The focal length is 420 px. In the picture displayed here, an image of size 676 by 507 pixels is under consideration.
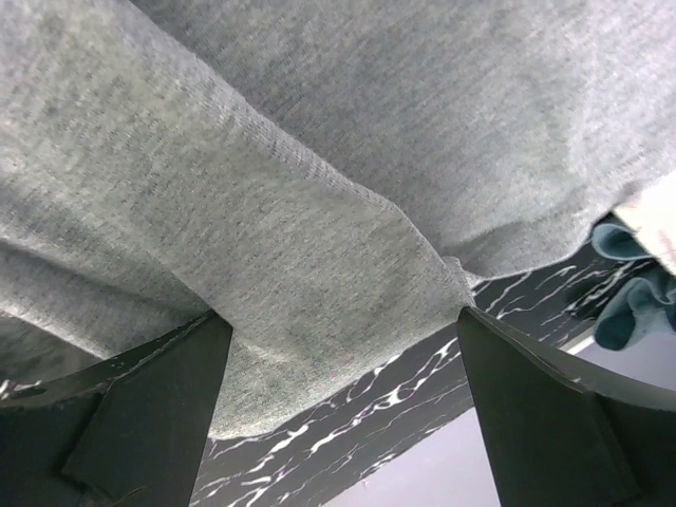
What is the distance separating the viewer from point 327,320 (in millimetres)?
146

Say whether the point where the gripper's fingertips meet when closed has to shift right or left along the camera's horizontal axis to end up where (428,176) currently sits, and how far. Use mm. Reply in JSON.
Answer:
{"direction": "right", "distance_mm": 30}

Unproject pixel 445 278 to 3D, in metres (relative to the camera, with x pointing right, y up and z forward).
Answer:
(0.037, -0.007, 0.148)

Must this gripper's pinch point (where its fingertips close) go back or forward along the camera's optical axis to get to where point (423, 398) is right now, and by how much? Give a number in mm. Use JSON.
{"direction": "forward", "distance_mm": 145}

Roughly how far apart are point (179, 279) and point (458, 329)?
0.312 ft

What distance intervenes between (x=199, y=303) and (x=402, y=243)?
0.069 metres

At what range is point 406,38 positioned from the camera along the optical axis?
0.348 feet

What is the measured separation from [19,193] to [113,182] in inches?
0.81

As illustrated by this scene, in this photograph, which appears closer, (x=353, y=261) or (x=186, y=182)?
(x=186, y=182)

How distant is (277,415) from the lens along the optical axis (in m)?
0.162

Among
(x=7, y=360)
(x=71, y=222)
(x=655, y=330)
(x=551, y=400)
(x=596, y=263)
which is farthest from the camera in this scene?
(x=655, y=330)

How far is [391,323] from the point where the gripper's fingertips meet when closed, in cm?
2.2

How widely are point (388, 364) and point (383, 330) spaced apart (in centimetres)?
8.7

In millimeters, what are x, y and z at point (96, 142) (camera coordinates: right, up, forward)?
(-58, 27, 96)

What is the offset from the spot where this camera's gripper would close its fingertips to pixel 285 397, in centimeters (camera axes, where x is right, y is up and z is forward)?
(-2.0, -3.5, 1.0)

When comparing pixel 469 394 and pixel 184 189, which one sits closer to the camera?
pixel 184 189

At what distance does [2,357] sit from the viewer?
0.413ft

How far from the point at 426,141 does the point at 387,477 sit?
1.196 ft

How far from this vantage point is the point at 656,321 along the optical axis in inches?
12.39

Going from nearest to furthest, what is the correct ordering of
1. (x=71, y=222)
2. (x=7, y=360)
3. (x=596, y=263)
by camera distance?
(x=71, y=222) → (x=7, y=360) → (x=596, y=263)

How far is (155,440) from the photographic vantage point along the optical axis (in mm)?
95

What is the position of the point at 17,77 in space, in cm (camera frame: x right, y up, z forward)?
(-6.6, 3.7, 8.3)

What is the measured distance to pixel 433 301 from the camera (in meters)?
0.153

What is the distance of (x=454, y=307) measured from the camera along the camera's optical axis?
15.6 cm

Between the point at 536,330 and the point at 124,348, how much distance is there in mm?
264

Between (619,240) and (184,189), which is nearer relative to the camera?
(184,189)

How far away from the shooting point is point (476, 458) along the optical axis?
0.388m
